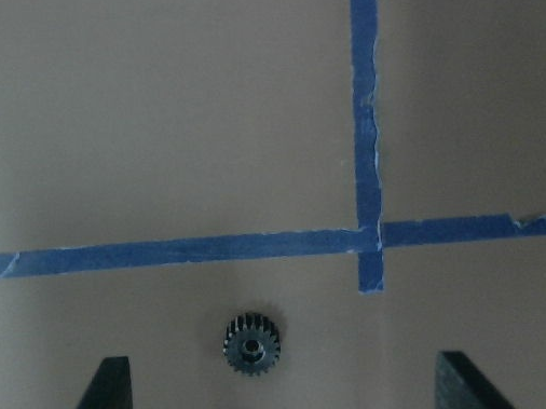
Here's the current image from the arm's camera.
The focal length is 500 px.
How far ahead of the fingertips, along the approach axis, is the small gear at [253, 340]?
1.3 inches
